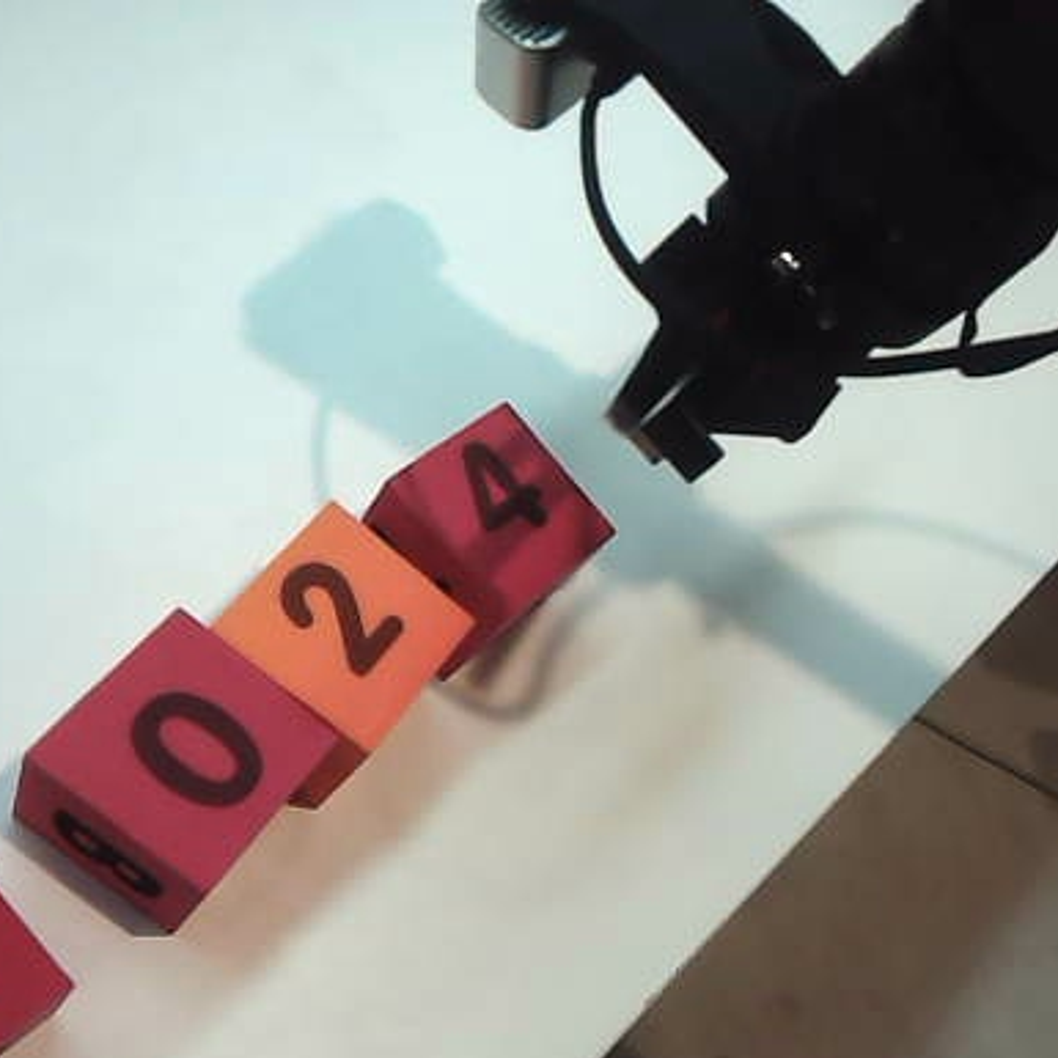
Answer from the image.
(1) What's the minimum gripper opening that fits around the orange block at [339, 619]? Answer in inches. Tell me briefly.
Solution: The orange block at [339, 619] is roughly 1.9 in across.
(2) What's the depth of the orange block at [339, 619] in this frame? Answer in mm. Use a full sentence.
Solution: The estimated depth of the orange block at [339, 619] from the camera is 314 mm.
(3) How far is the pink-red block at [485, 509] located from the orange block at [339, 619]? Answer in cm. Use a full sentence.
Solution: The vector from the pink-red block at [485, 509] to the orange block at [339, 619] has a length of 5.2 cm.
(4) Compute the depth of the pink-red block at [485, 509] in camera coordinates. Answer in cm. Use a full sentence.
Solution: The range from the camera to the pink-red block at [485, 509] is 33.7 cm.
